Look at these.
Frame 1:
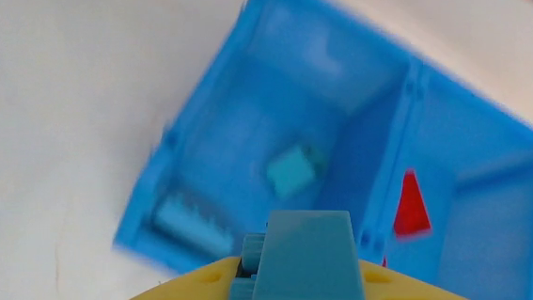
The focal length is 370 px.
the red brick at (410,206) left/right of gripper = right
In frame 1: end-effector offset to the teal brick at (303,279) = right by 1 mm / up by 21 mm / back by 20 mm
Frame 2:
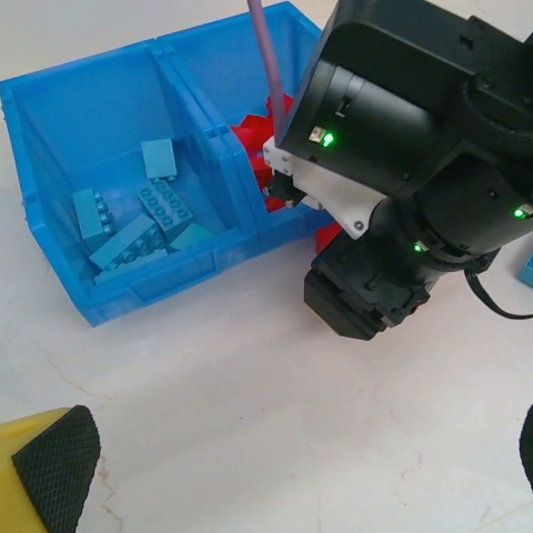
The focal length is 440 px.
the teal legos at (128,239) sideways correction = left by 156 mm
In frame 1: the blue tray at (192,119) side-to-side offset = left by 66 mm
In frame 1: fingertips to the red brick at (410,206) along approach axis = 238 mm
